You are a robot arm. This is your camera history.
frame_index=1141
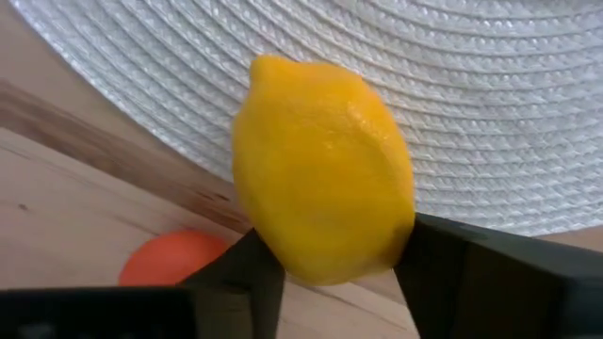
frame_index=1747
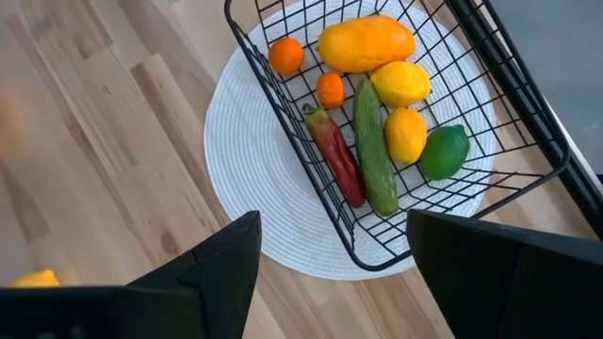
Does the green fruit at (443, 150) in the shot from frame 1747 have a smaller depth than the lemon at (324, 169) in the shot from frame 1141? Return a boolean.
False

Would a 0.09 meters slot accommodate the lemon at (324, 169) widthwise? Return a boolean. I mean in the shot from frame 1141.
True

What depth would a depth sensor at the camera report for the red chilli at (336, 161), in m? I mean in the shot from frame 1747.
0.36 meters.

